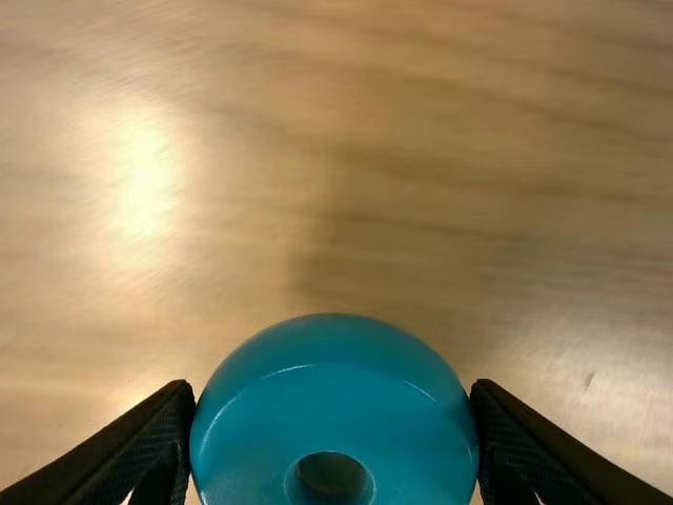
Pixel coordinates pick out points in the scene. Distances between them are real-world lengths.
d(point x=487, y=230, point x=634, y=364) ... 7.2 centimetres.
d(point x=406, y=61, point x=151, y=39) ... 6.2 centimetres.
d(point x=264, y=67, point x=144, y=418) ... 8.3 centimetres.
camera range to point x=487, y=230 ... 11.5 centimetres.
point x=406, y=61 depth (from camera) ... 9.9 centimetres.
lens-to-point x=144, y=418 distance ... 7.3 centimetres.
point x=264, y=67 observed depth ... 10.1 centimetres.
